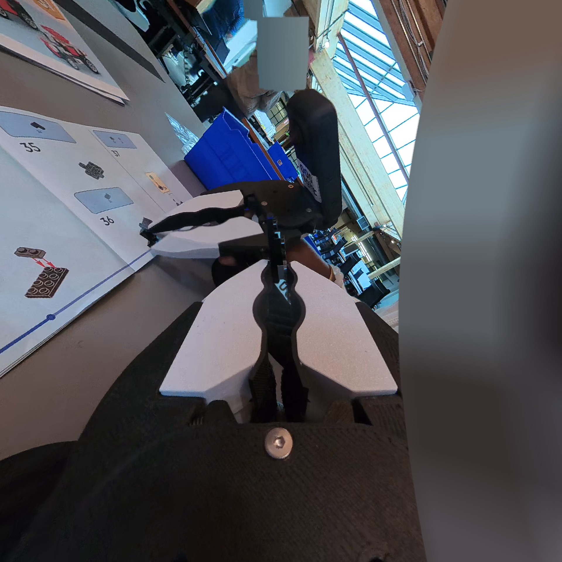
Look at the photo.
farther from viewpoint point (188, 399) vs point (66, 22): point (66, 22)
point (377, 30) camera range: 4336 millimetres
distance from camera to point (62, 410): 103 millimetres
